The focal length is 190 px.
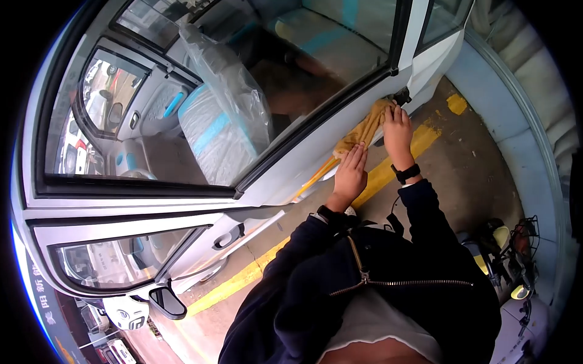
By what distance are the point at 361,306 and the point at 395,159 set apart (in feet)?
1.132

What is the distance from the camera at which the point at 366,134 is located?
18.00 inches

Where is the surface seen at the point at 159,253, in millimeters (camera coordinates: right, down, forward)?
(-696, 357, 754)

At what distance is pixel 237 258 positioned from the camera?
1.527 m

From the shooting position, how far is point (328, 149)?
0.570 metres

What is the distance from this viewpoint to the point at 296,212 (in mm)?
1468

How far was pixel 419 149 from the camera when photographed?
3.864 feet

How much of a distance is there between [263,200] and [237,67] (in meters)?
0.403

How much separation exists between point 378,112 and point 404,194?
0.701ft

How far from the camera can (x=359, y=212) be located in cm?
129.2

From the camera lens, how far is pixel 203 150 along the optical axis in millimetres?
987

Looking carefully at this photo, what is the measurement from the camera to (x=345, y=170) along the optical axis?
1.507 feet

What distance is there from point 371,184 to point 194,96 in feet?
4.513

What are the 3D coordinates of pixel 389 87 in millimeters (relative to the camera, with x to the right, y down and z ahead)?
(264, -267, 420)

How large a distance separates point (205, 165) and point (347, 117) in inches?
31.43

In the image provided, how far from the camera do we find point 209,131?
0.987 m

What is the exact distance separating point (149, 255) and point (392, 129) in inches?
43.93

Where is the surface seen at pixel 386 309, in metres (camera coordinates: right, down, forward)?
(0.105, 0.139, 0.151)
